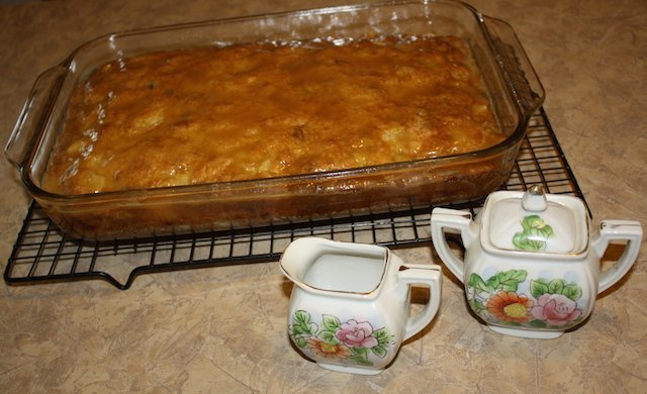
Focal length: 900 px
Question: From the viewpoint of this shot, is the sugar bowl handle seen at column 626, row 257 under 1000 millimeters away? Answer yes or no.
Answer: yes

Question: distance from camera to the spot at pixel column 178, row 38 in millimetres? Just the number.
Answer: 839

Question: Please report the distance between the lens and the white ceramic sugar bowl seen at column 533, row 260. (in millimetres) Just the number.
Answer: 551

